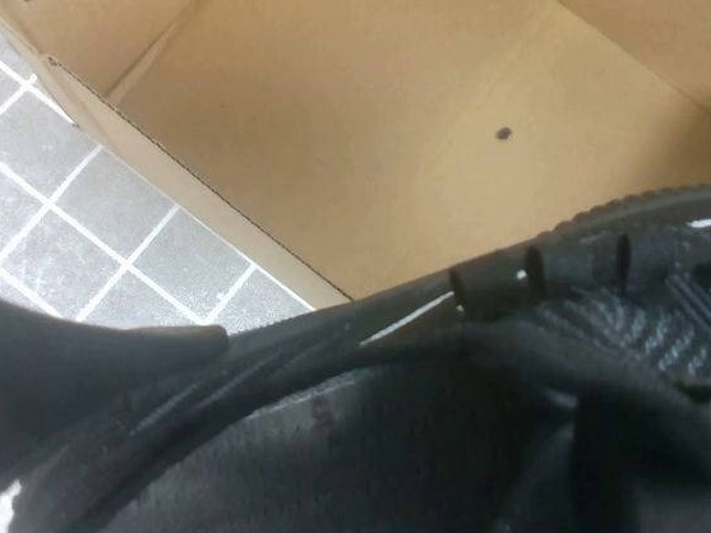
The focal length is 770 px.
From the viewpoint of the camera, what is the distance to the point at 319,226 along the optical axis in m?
0.38

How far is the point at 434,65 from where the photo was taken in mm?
401

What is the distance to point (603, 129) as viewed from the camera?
400mm

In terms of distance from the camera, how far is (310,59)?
0.40 m

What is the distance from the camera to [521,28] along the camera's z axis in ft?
1.34

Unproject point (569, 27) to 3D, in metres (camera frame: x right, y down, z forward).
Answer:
(0.112, -0.125, 0.409)

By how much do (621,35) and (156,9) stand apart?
23.2cm

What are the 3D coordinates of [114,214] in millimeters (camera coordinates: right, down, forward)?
(-119, -25, 378)

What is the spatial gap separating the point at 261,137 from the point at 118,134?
3.73 inches

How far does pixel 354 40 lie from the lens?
400 mm

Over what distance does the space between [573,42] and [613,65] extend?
0.078 ft

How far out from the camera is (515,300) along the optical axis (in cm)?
12.8

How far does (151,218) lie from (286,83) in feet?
0.32

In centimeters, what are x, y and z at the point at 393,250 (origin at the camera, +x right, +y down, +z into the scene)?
(1.9, -0.8, 38.1)

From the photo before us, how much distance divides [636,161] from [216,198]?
23.5 centimetres

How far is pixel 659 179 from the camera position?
15.64 inches

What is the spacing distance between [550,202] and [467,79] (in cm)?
7.6

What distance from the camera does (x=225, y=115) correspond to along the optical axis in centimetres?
38.8
